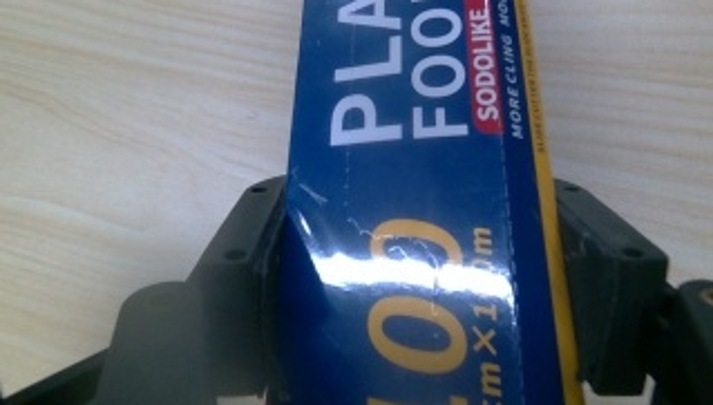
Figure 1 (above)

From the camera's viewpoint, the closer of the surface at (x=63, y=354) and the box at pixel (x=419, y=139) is the box at pixel (x=419, y=139).
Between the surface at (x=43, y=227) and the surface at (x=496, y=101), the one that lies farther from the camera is the surface at (x=43, y=227).
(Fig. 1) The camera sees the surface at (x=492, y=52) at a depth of 8.5 centimetres.
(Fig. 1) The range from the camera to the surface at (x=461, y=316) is 7.2 centimetres.
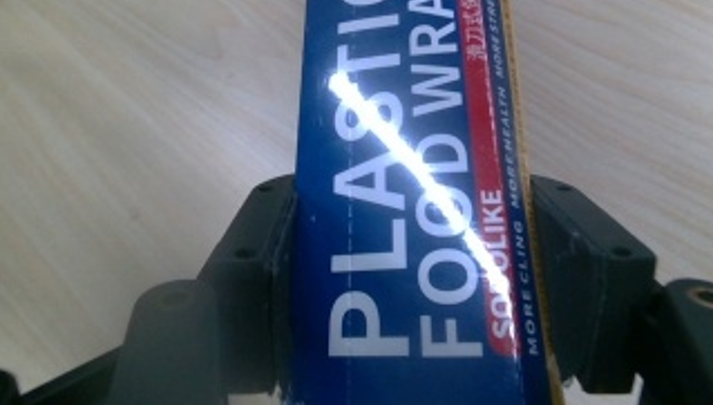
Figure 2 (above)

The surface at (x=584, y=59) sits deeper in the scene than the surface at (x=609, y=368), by 15.9 centimetres.
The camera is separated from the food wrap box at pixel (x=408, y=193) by 7.7 centimetres.
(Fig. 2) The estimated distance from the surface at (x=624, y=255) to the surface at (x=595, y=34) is 20.7 centimetres.
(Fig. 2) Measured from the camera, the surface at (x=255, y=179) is 23.0 centimetres away.
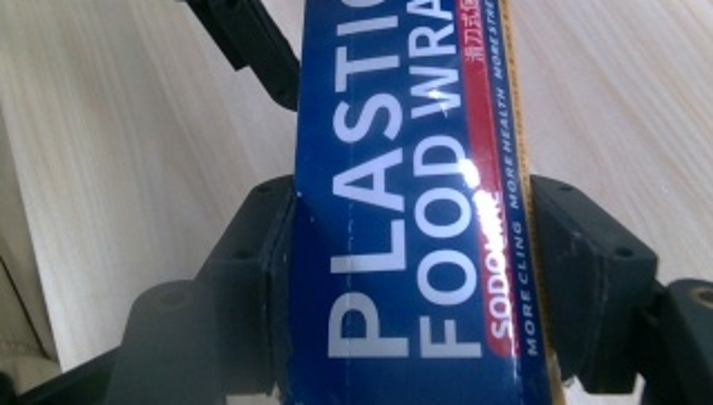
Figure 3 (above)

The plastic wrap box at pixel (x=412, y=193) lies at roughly 7.8 centimetres from the camera.
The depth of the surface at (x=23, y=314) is 28.5 centimetres.
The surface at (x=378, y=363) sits 7.0 centimetres from the camera.
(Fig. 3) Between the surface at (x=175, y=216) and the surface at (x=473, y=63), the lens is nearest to the surface at (x=473, y=63).
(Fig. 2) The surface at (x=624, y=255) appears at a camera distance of 6.6 centimetres.
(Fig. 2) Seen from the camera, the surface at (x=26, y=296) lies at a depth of 22.4 centimetres.
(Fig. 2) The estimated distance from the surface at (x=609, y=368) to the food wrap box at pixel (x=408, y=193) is 3.9 centimetres.
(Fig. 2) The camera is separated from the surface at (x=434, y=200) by 7.6 centimetres.
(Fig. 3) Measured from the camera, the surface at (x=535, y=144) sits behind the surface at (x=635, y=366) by 16.3 centimetres.
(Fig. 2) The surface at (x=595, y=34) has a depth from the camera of 23.3 centimetres.
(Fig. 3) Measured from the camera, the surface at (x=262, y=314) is 6.7 centimetres away.
